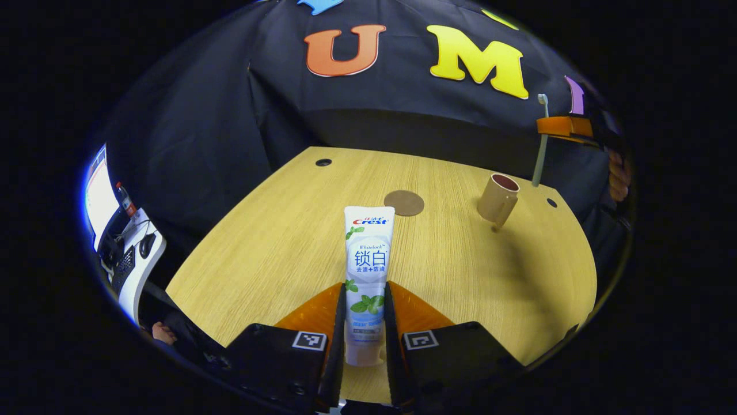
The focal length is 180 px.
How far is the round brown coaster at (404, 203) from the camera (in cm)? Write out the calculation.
Physical size ~ 9.2 cm
Opposite edges: (384, 203), (424, 203)
Size in the image = 424 - 384 = 40 px
Depth = focal length * physical size / size in the image = 180 * 9.2 / 40 = 41.4 cm
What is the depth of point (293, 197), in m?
0.42
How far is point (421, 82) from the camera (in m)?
0.44
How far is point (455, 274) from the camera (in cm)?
26.5
